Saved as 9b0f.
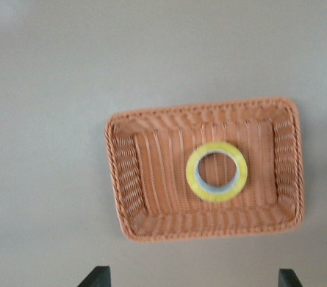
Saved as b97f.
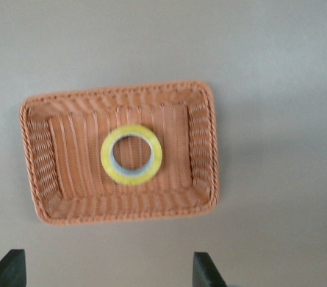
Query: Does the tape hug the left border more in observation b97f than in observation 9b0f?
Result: yes
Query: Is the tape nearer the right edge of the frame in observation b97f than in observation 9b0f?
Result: no
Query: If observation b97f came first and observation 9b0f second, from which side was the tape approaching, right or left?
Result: left
